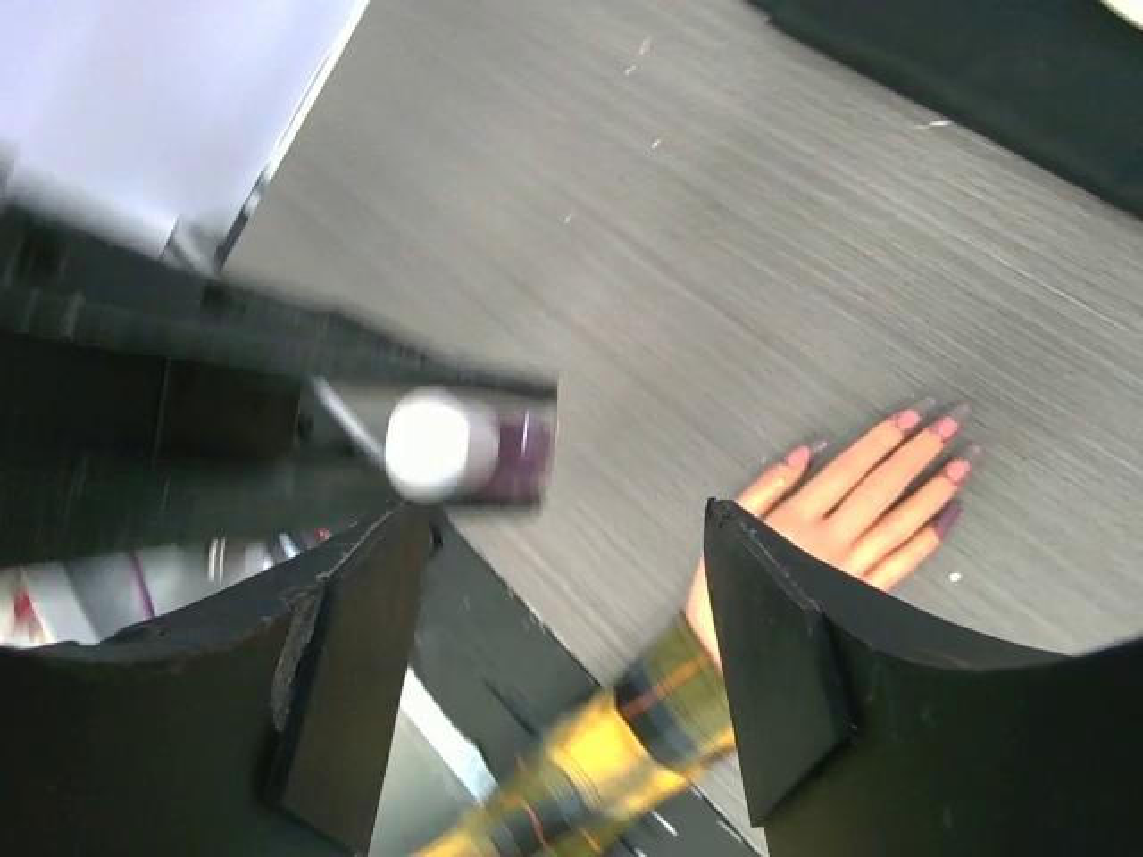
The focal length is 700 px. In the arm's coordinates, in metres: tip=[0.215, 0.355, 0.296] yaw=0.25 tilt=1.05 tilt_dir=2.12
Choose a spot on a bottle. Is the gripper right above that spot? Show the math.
Bottle: pixel (518, 449)
Spot straight below the gripper: (785, 506)
Error right in the image ≈ -0.014 m
Error up in the image ≈ 0.015 m
Image right, in the arm's axes = (cos(yaw), sin(yaw)) = (cos(0.25), sin(0.25)) = (0.969, 0.247)
Image up, in the arm's axes = (-sin(yaw), cos(yaw)) = (-0.247, 0.969)
Move = error right * image right + error up * image up = -0.014 * (0.969, 0.247) + 0.015 * (-0.247, 0.969) = (-0.017, 0.011) m
New position = tip + move = (0.215, 0.355) + (-0.017, 0.011) = (0.198, 0.366) m
Distance to move = sqrt((-0.017)^2 + 0.011^2) = 0.02025 m
Lined up (within 0.02 m)? 0.02025 >= 0.02, so no
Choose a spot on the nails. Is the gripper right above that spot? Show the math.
Nails: pixel (906, 422)
Spot straight below the gripper: (785, 506)
Error right in the image ≈ 0.064 m
Error up in the image ≈ 0.044 m
Image right, in the arm's axes = (cos(yaw), sin(yaw)) = (cos(0.25), sin(0.25)) = (0.969, 0.247)
Image up, in the arm's axes = (-sin(yaw), cos(yaw)) = (-0.247, 0.969)
Move = error right * image right + error up * image up = 0.064 * (0.969, 0.247) + 0.044 * (-0.247, 0.969) = (0.051, 0.058) m
New position = tip + move = (0.215, 0.355) + (0.051, 0.058) = (0.266, 0.413) m
Distance to move = sqrt(0.051^2 + 0.058^2) = 0.077 m
Lined up (within 0.02 m)? 0.077 >= 0.02, so no
